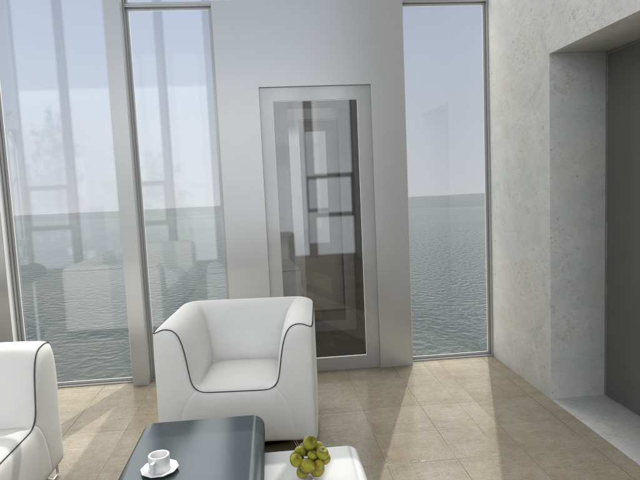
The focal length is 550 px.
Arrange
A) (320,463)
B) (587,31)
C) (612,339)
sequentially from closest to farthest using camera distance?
(320,463) < (587,31) < (612,339)

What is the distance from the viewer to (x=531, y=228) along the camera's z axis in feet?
11.8

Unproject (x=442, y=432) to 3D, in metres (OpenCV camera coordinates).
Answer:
(0.68, 1.07, 3.06)

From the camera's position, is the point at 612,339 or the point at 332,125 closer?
the point at 612,339

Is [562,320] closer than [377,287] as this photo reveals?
Yes

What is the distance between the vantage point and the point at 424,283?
4.28 meters

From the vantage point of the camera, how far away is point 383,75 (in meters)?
3.99

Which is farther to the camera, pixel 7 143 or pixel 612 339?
pixel 7 143

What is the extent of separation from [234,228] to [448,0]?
2286 mm

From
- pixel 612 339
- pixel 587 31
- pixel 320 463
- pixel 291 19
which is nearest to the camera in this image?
pixel 320 463

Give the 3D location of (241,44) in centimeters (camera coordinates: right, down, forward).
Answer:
(-55, -137, 388)

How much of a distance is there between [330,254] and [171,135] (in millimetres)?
1441

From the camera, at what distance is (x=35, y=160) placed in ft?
12.9

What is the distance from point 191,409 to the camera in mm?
2836

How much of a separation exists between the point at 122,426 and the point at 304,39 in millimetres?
2822

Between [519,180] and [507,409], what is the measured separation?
149 cm

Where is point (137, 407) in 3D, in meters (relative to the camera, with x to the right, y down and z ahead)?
(-1.19, 1.10, 3.63)

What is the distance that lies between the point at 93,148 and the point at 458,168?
2689 millimetres

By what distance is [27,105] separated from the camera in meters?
3.90

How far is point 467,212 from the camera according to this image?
168 inches

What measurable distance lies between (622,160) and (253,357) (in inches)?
96.1

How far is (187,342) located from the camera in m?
2.88

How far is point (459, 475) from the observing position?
262 cm
